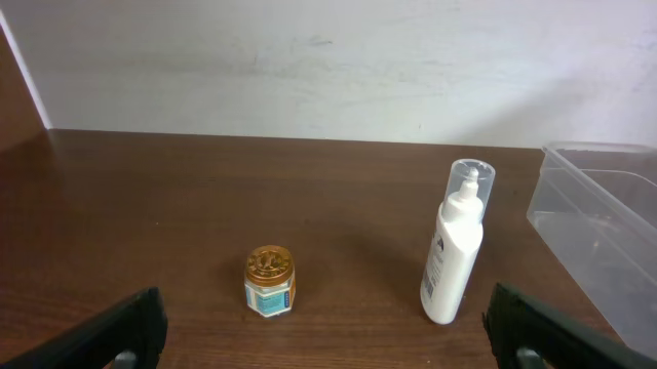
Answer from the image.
(1) If the white bottle located at (459, 231) had been mistakenly moved to exactly where the small gold-lidded jar located at (270, 285) is, which way would it need to go back in the image, right or left?
Solution: right
(2) Suppose the white bottle located at (459, 231) gets packed so it sits right over the small gold-lidded jar located at (270, 285). In the photo, does the white bottle located at (459, 231) move left or right?
Solution: left
